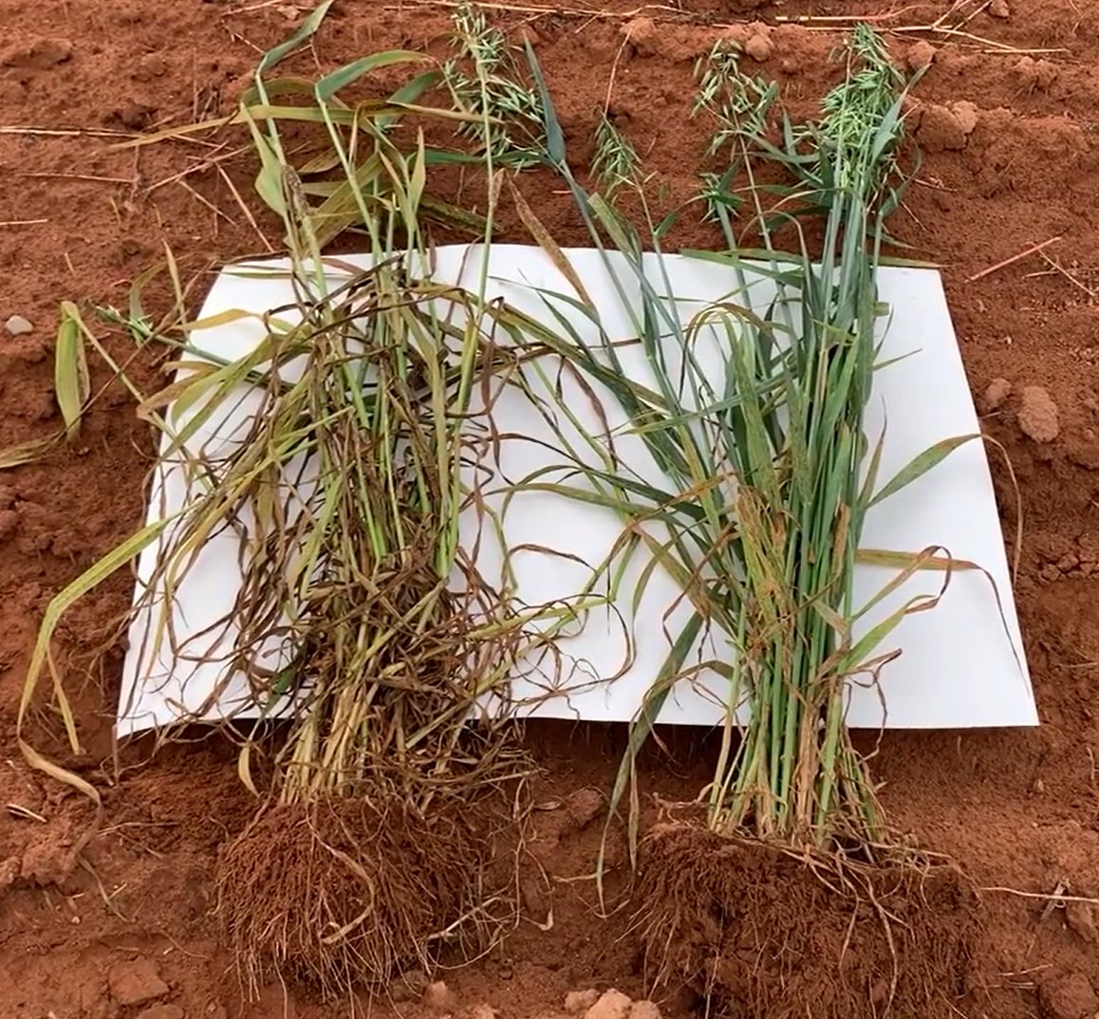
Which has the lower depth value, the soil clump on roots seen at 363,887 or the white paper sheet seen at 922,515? soil clump on roots
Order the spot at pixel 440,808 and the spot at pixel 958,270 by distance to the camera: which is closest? spot at pixel 440,808
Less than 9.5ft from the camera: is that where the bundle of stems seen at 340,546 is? Yes.
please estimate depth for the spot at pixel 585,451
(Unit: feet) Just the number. 4.8
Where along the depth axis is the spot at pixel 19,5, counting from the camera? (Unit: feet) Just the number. 5.4
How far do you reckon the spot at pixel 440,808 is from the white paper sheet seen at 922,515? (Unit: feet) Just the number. 1.5
